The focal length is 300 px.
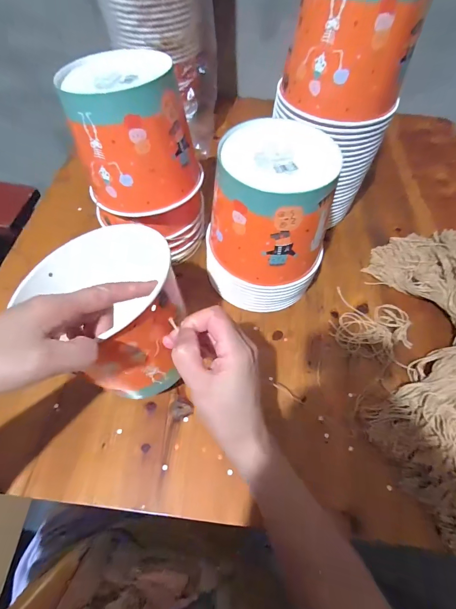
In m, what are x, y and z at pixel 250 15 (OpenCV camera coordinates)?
(0.047, -0.602, 0.631)

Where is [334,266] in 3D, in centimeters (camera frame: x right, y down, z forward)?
(17.4, -6.3, 49.5)

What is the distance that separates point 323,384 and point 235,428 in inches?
7.60

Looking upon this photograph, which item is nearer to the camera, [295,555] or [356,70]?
[295,555]

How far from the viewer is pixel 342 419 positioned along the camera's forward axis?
14.80 inches

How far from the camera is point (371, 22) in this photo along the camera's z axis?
1.005 feet

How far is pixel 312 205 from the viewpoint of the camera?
0.311m

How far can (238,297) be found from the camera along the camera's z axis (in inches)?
17.90

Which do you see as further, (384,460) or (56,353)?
(384,460)

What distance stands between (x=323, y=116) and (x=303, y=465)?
424mm

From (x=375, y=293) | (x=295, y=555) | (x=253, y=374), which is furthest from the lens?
(x=375, y=293)

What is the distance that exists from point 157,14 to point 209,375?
0.588 m

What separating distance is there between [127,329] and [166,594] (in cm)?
23.1

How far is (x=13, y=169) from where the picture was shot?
1434 mm

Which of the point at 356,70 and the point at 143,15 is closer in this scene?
the point at 356,70

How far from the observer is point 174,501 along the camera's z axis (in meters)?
0.331

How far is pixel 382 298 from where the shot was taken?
0.475 metres

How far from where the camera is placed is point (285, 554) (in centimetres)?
30.6

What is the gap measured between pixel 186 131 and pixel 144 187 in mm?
89

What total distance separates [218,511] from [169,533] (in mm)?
56

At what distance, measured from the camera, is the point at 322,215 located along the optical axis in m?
0.332

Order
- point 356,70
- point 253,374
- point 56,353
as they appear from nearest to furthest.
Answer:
point 56,353 → point 253,374 → point 356,70

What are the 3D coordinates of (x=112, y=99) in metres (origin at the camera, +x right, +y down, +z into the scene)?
(-0.116, -0.204, 0.303)
